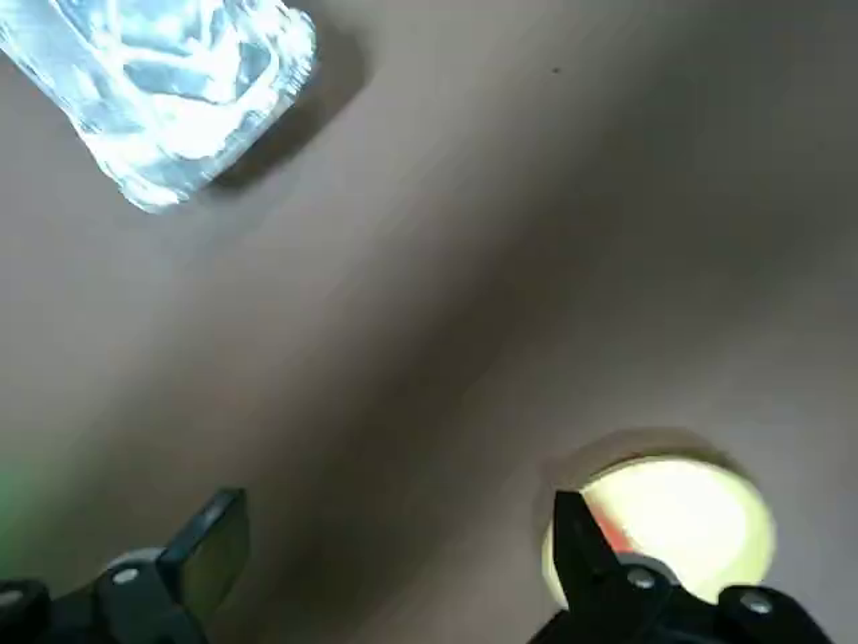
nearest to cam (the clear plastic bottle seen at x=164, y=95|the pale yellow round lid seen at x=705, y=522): The clear plastic bottle
